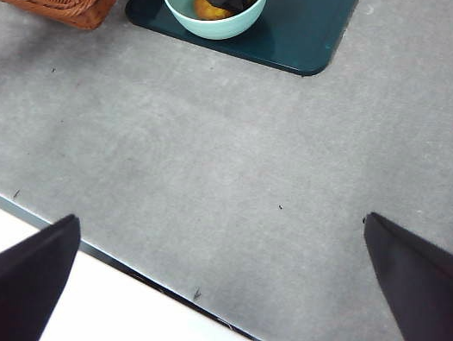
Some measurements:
gripper has to go right for the fruit located at (208,9)? (Y/N) N
What distance separates the fruit located at (208,9) from the camera? 43.6 centimetres
I need to center on the bowl located at (177,9). Shift left or right? Left
Please estimate how far the bowl located at (177,9) lies ahead of the gripper tips along its pointing axis. 35.4 centimetres
